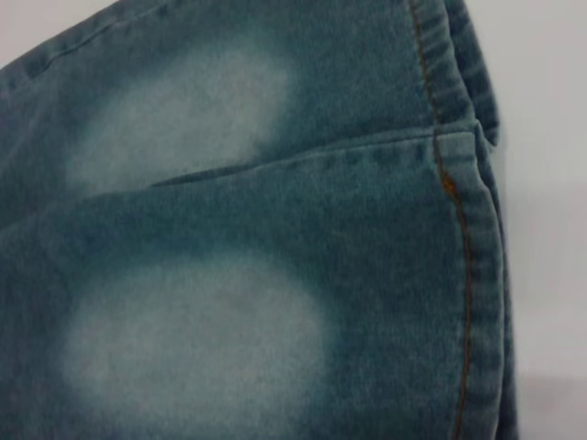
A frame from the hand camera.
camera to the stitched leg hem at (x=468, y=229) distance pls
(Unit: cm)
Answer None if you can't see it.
about 24.1 centimetres
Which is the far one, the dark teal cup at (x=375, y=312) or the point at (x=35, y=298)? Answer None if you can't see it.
None
